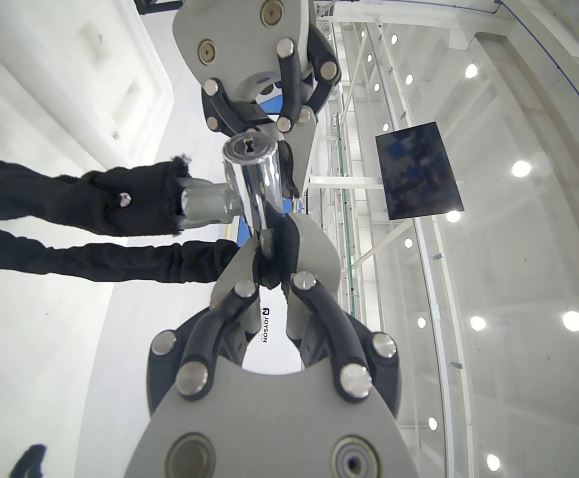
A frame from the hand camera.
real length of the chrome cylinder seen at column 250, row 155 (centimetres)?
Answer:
4.2 centimetres
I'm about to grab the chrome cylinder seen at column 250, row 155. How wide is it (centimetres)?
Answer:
2.0 centimetres
